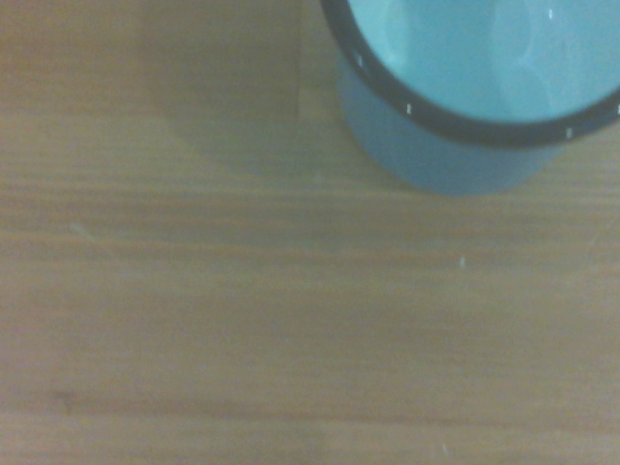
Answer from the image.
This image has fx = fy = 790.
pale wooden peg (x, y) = not found
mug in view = YES
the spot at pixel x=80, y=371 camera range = 25 cm
